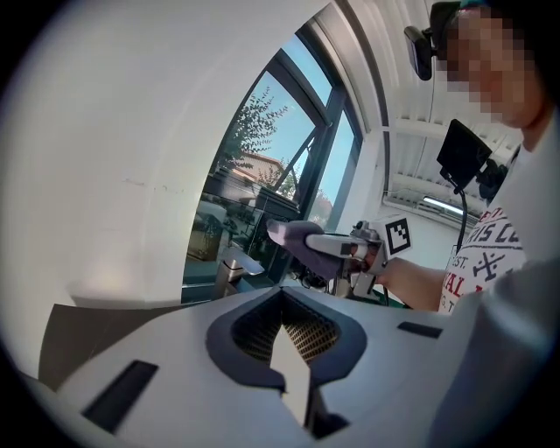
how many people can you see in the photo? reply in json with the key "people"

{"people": 1}

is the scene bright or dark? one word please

bright

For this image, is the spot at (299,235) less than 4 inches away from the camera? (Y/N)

N

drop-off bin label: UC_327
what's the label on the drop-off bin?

it's UC_327

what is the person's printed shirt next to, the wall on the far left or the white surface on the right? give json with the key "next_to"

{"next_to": "the white surface on the right"}

